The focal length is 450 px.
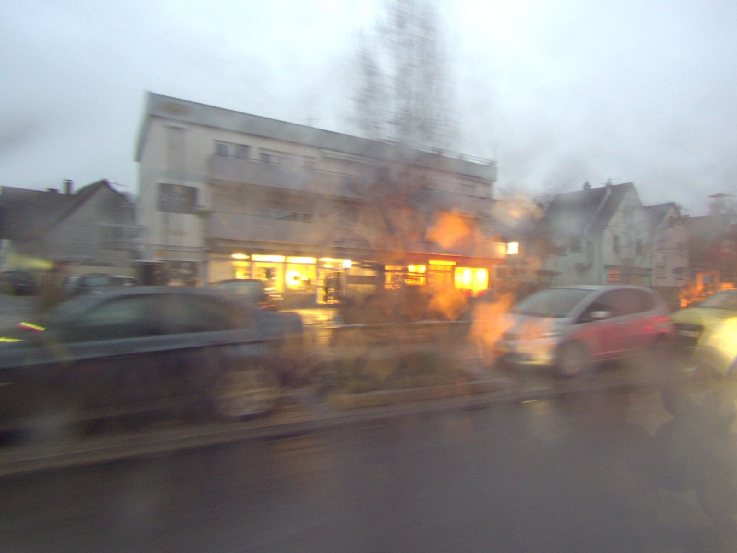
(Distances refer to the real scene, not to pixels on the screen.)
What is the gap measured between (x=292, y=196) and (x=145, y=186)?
7.61 metres

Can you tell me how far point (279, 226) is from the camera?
80.8 feet

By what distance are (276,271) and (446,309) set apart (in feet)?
69.0

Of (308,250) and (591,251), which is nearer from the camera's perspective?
(308,250)

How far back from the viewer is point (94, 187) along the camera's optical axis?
37926 mm

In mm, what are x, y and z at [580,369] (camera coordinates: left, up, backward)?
(-3595, -1514, -7596)

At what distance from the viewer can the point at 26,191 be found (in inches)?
1786

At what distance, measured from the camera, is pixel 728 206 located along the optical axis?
75.7 ft

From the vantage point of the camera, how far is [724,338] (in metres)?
9.43

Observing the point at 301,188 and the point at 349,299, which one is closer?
the point at 349,299

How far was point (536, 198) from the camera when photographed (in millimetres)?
14168

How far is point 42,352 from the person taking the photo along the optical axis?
168 inches

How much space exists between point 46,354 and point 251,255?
844 inches

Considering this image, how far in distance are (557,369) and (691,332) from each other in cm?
468

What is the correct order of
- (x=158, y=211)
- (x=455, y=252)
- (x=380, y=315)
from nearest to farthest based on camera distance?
(x=380, y=315) < (x=158, y=211) < (x=455, y=252)

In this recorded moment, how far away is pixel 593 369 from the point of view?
7.86 metres

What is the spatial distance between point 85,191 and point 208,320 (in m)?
39.3

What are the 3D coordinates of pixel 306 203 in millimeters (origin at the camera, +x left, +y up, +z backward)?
(3655, 4134, -26981)

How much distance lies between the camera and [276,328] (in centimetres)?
534

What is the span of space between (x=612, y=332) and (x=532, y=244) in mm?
6315

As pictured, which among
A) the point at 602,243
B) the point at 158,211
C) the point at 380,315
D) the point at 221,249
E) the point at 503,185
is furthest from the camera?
the point at 602,243

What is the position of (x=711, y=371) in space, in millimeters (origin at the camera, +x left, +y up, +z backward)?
(-7325, -1952, -9477)

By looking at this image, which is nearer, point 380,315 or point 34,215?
point 380,315
